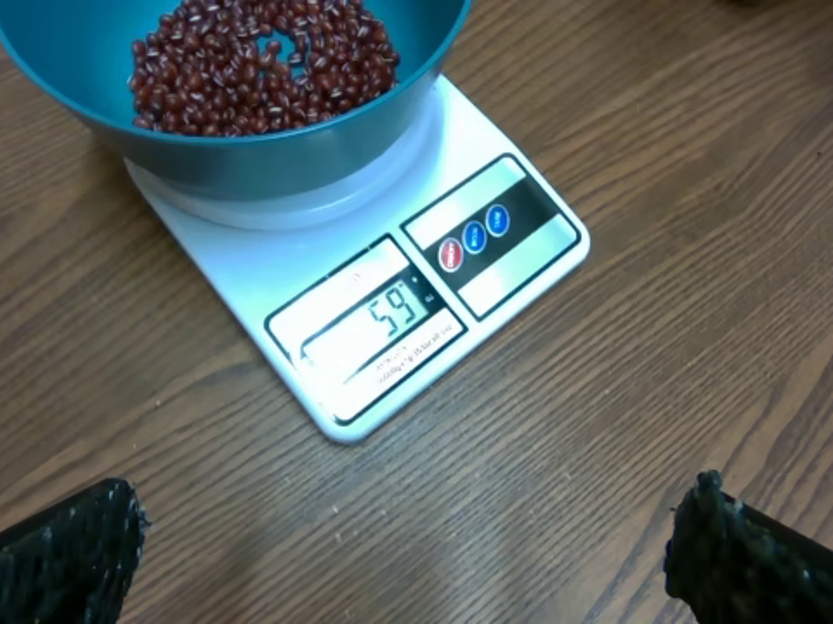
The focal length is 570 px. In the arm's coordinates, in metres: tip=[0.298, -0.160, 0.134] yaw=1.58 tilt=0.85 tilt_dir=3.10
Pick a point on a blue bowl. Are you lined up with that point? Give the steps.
Blue bowl: at (65, 37)
Going straight down, the gripper lands at: (393, 530)
Offset right in the image ≈ -0.129 m
Offset up in the image ≈ 0.170 m
Image right, in the arm's axes = (cos(yaw), sin(yaw)) = (cos(1.58), sin(1.58)) = (-0.009, 1.000)
Image up, in the arm's axes = (-sin(yaw), cos(yaw)) = (-1.000, -0.009)
Move = offset right * image right + offset up * image up = -0.129 * (-0.009, 1.000) + 0.170 * (-1.000, -0.009) = (-0.169, -0.131) m
Goal = tip + move = (0.298, -0.160) + (-0.169, -0.131) = (0.129, -0.291) m
Distance to move = sqrt((-0.169)^2 + (-0.131)^2) = 0.214 m
Lined up (within 0.02 m)? 0.214 >= 0.02, so no
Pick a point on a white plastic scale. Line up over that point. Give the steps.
White plastic scale: at (367, 295)
Going straight down, the gripper lands at: (393, 530)
Offset right in the image ≈ -0.014 m
Offset up in the image ≈ 0.093 m
Image right, in the arm's axes = (cos(yaw), sin(yaw)) = (cos(1.58), sin(1.58)) = (-0.009, 1.000)
Image up, in the arm's axes = (-sin(yaw), cos(yaw)) = (-1.000, -0.009)
Move = offset right * image right + offset up * image up = -0.014 * (-0.009, 1.000) + 0.093 * (-1.000, -0.009) = (-0.093, -0.015) m
Goal = tip + move = (0.298, -0.160) + (-0.093, -0.015) = (0.205, -0.175) m
Distance to move = sqrt((-0.093)^2 + (-0.015)^2) = 0.094 m
Already lined up (within 0.02 m)? 0.094 >= 0.02, so no
